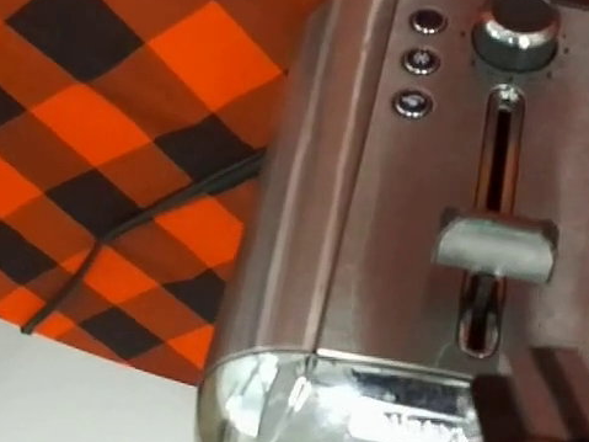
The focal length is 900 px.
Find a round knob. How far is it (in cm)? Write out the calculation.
Location: (515, 27)
Edges: (474, 30), (558, 30)
Size in pixels = 558 − 474 = 84 px
Real size ≈ 2.6 cm
Distance from the camera = focal length × real size ÷ size in pixels = 900 × 2.6 ÷ 84 = 27.9 cm
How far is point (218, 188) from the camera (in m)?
0.425
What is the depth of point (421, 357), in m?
0.231
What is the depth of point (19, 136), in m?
0.423
